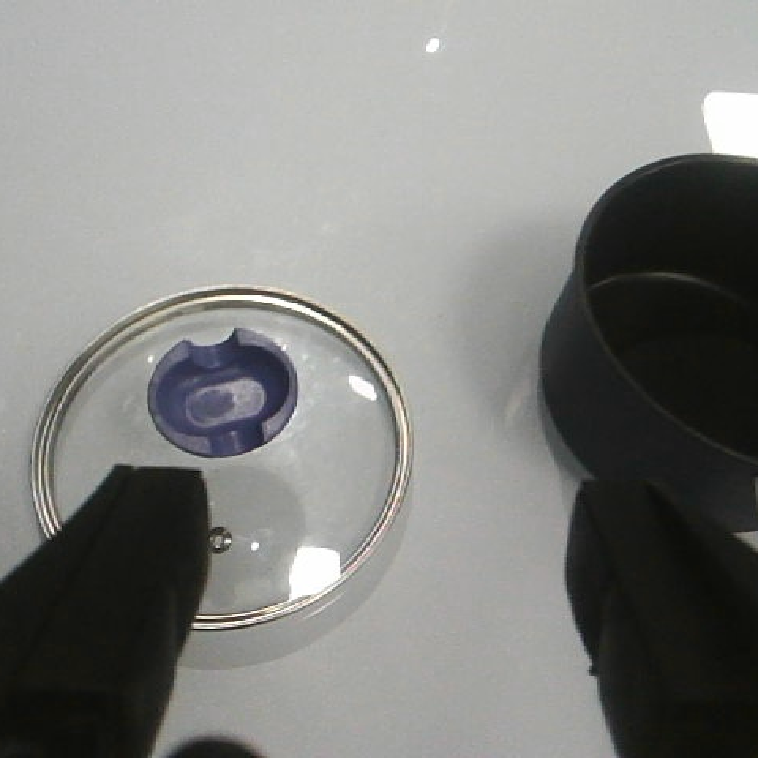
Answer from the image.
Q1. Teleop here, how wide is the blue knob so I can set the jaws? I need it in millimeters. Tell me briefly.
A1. Something like 60 mm.

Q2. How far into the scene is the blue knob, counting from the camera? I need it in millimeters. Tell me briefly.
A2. Its depth is about 328 mm.

